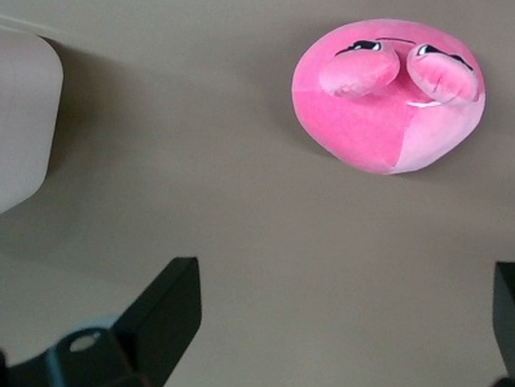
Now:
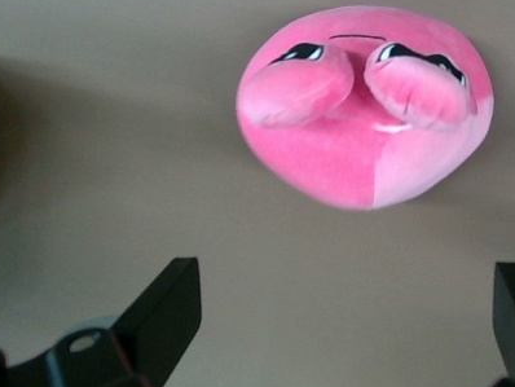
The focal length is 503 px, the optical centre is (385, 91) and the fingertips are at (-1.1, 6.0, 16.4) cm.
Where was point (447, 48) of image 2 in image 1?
[458, 53]
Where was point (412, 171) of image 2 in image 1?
[428, 139]
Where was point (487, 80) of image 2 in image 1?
[482, 81]
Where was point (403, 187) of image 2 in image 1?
[420, 151]
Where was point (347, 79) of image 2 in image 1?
[397, 65]
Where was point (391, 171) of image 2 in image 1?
[415, 137]
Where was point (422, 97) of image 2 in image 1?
[448, 80]
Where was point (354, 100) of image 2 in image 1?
[395, 83]
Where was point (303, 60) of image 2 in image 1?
[369, 49]
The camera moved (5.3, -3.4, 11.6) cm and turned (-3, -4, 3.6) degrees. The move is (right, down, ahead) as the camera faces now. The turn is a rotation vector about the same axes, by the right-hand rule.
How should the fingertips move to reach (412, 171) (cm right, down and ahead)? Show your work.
In image 1: (428, 139)
Lens distortion: small
Corrected for the turn = (428, 139) rotated by (3, 4, -3.6) degrees = (466, 109)
Parallax in y = 109 - 171 = -62 px
Pixels from centre = 109 - 91 = 18 px
Depth = (focal length × move down - pixels from centre × move ahead) / parallax = (503 × (-3.4) - 18 × 11.6) / (-62) = (-1710.2 - 208.8) / (-62) = -1919 / (-62) = 31.0 cm
Right of the camera = (x - centre x) × depth / focal length = (412 - 385) × 31.0 / 503 = 1.7 cm
Down from the camera = (y - centre y) × depth / focal length = (171 - 91) × 31.0 / 503 = 4.9 cm
From the fingertips = (right, down, depth) - fingertips = (1.7, 4.9, 31.0) - (-1.1, 6.0, 16.4) = (2.8, -1.1, 14.6) cm
Is that point where the fingertips would close? no
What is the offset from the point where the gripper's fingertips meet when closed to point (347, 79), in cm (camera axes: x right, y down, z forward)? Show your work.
In image 1: (397, 65)
Lens distortion: small
Corrected for the turn = (397, 65) rotated by (3, 4, -3.6) degrees = (430, 37)
Parallax in x = 430 - 347 = 83 px
Pixels from centre = 430 - 385 = 45 px
Depth = (focal length × move right - pixels from centre × move ahead) / parallax = (503 × 5.3 - 45 × 11.6) / 83 = (2665.9 - 522) / 83 = 2143.9 / 83 = 25.8 cm
Right of the camera = (x - centre x) × depth / focal length = (347 - 385) × 25.8 / 503 = -1.9 cm
Down from the camera = (y - centre y) × depth / focal length = (79 - 91) × 25.8 / 503 = -0.6 cm
From the fingertips = (right, down, depth) - fingertips = (-1.9, -0.6, 25.8) - (-1.1, 6.0, 16.4) = (-0.8, -6.6, 9.4) cm
Is that point where the fingertips would close? no
